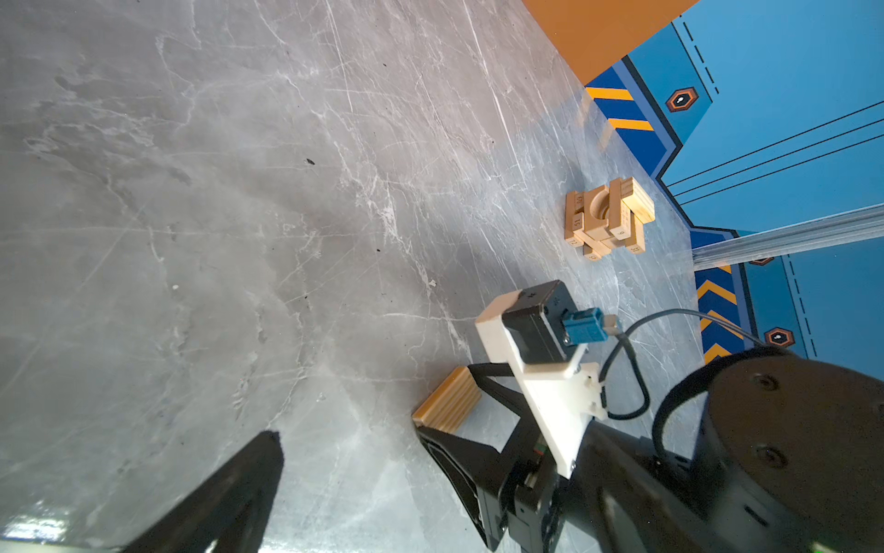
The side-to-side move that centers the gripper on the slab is 0.6 in right.
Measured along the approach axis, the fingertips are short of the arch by 13.0 in.
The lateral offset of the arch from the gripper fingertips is 9.4 in right.
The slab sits 9.8 in from the camera.
